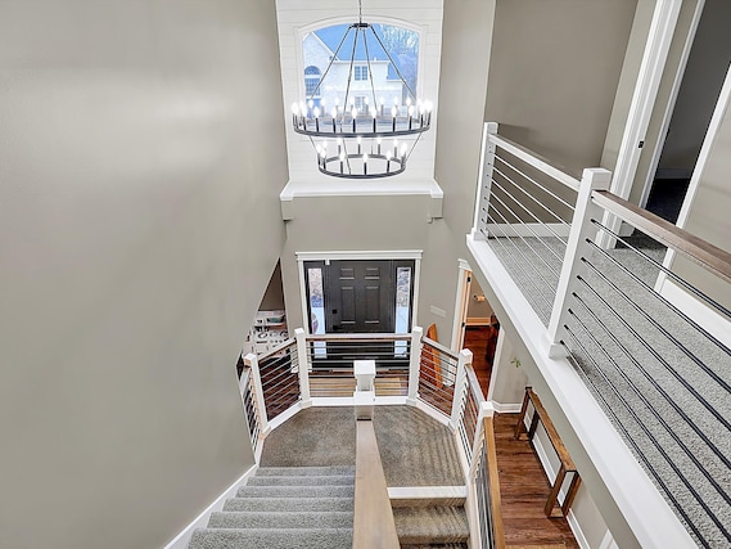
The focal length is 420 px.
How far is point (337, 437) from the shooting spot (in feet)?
14.5

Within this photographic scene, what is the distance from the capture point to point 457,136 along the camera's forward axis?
4868 mm

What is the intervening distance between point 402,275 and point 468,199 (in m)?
2.22

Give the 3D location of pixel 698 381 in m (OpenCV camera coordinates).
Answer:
(1.69, 0.54, 2.17)

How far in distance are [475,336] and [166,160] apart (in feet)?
21.6

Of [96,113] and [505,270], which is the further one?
[505,270]

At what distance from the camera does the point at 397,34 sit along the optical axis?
5627 mm

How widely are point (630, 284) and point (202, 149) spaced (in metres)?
3.22

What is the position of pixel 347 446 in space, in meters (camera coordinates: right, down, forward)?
(-0.18, 1.76, 4.32)

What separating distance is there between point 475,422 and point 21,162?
3545mm

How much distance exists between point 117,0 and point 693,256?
2.51m

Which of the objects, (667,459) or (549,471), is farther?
(549,471)

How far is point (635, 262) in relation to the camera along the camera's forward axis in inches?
137

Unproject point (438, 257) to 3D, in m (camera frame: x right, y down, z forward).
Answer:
(1.03, -0.23, 6.01)

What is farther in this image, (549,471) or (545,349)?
(549,471)

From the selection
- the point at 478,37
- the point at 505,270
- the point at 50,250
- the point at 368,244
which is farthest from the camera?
the point at 368,244

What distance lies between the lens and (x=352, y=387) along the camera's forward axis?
5978mm

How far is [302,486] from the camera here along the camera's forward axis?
3.45m

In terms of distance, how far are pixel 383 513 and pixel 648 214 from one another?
160cm

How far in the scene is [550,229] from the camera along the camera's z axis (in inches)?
154

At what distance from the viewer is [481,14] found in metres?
3.92

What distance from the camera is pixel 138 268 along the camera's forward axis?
205 cm

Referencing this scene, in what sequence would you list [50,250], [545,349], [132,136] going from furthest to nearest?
[545,349]
[132,136]
[50,250]
